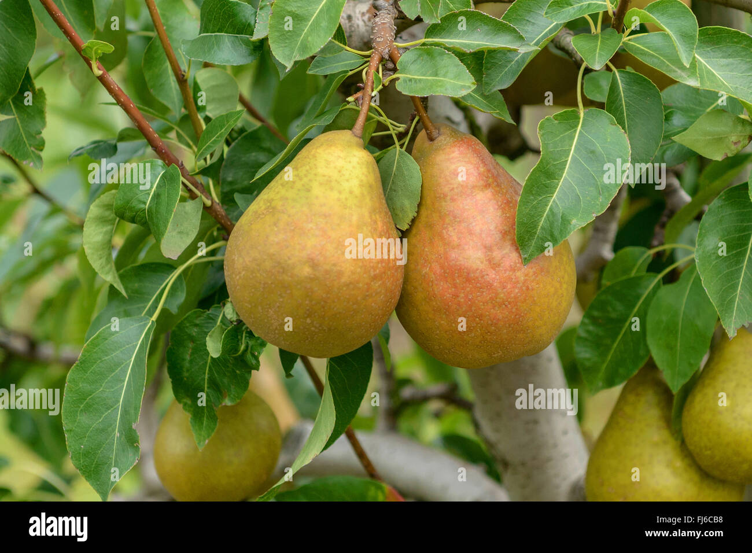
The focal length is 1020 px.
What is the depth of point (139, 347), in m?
0.406
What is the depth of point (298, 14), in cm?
35.9
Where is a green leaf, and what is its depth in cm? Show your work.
Location: (107, 402)
Edges: (92, 487), (122, 320)
Size in pixels = sqrt((122 - 92)^2 + (487 - 320)^2) = 170 px
True size: about 6.5 cm
Depth = focal length * true size / size in pixels = 1020 * 6.5 / 170 = 39.0 cm
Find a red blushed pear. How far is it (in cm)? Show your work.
Location: (476, 261)
Edges: (440, 125), (503, 360)
Size in pixels = sqrt((503 - 440)^2 + (360 - 125)^2) = 243 px
True size: about 8.8 cm
Depth = focal length * true size / size in pixels = 1020 * 8.8 / 243 = 36.9 cm
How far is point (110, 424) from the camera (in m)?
0.388
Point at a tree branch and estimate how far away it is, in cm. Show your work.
Location: (398, 465)
Edges: (283, 443), (504, 490)
Size in pixels = sqrt((504 - 283)^2 + (490 - 443)^2) = 226 px
True size: about 13.9 cm
Depth = focal length * true size / size in pixels = 1020 * 13.9 / 226 = 62.7 cm
